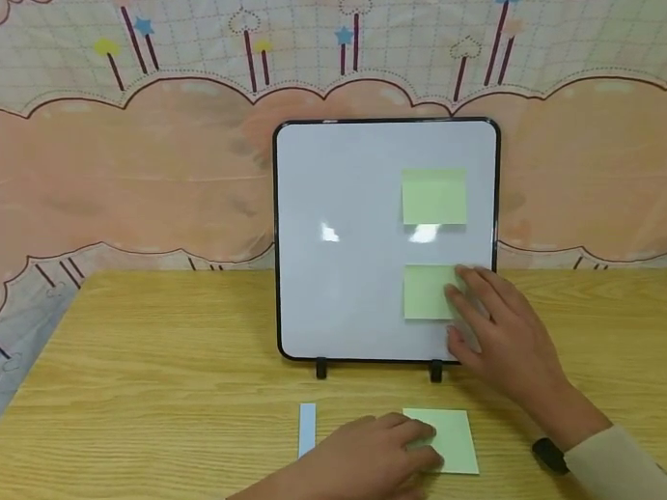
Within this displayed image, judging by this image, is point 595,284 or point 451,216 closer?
point 451,216

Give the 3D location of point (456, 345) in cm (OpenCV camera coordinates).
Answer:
(14.5, 12.4, 56.9)

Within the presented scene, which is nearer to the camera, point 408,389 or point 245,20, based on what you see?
point 245,20

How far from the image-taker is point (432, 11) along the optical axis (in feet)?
1.485

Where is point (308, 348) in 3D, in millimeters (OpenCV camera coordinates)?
(-33, 143, 627)

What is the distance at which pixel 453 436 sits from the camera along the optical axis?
0.562 metres

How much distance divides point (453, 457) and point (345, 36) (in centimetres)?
52.6

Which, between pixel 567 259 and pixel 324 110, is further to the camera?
pixel 567 259

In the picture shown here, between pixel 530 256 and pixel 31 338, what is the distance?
2.625ft

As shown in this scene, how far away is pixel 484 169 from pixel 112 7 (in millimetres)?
455

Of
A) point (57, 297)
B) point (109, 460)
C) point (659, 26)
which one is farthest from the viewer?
point (57, 297)

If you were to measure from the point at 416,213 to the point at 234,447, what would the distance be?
1.244 ft

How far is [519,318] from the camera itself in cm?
52.8

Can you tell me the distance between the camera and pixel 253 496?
16.63 inches

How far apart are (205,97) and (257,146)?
9.4 centimetres

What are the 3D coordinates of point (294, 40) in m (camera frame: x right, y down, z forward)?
(-0.042, -0.251, 0.480)

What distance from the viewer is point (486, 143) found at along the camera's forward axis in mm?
559

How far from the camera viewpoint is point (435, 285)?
602 mm

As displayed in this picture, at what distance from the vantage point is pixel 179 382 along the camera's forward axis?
631mm

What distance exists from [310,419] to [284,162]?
1.153ft

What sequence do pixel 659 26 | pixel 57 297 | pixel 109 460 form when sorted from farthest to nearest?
pixel 57 297
pixel 109 460
pixel 659 26

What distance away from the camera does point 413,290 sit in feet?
1.976

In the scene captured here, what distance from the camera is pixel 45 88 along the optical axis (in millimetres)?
500
